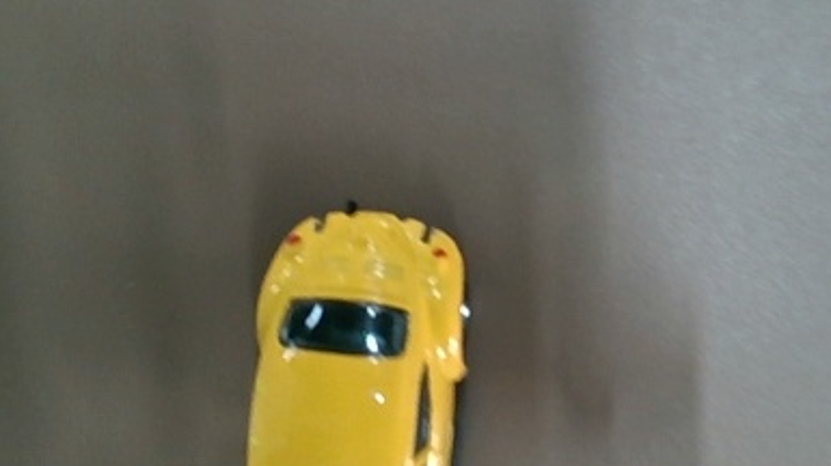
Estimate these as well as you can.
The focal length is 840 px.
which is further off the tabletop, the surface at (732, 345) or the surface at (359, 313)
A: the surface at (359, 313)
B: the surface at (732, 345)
A
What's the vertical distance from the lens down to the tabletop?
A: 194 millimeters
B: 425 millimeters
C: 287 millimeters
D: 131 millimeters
A
